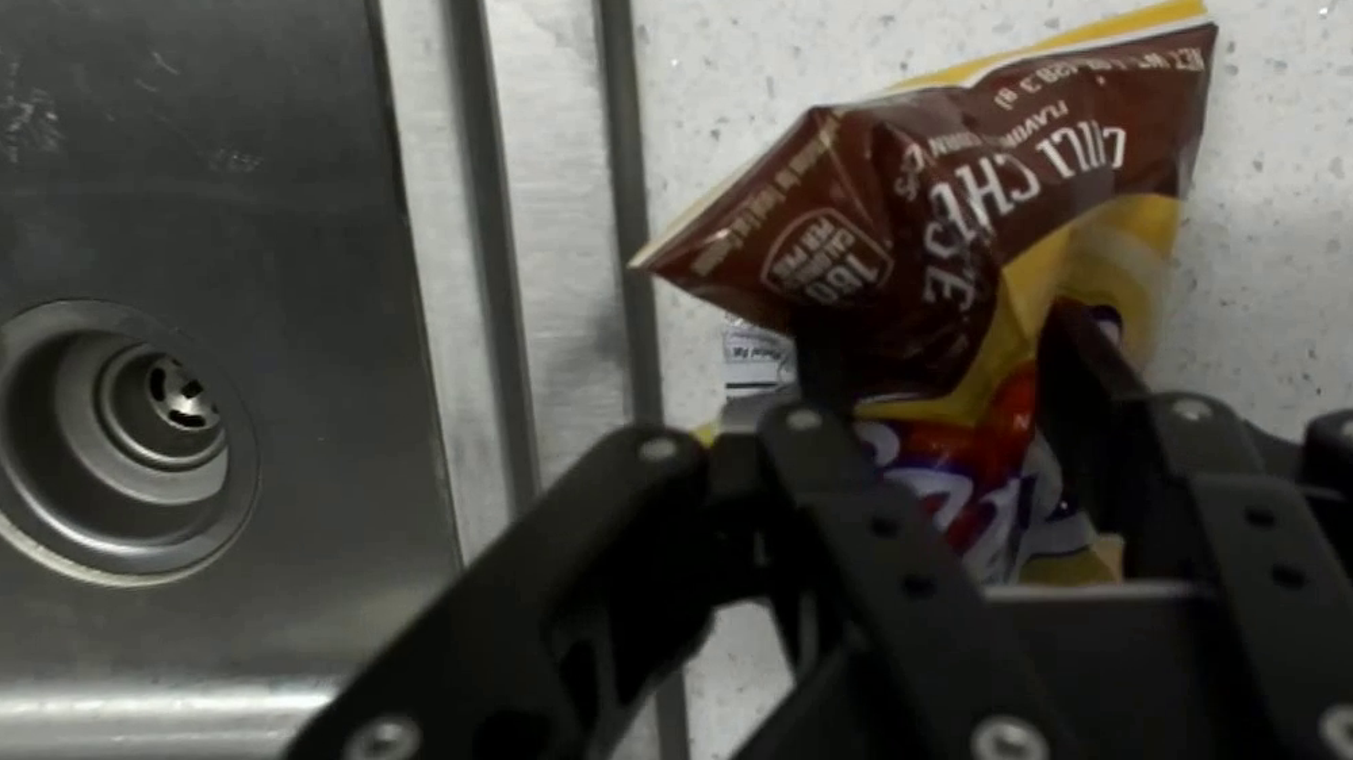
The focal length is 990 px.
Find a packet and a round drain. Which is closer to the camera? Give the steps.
Packet: pixel (954, 200), depth ≈ 15.0 cm
Round drain: pixel (100, 437), depth ≈ 39.7 cm
Compare the depths: 15.0 < 39.7
Closer to the camera: packet
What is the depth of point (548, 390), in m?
0.214
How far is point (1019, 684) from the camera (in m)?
0.074
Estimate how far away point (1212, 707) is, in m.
0.081
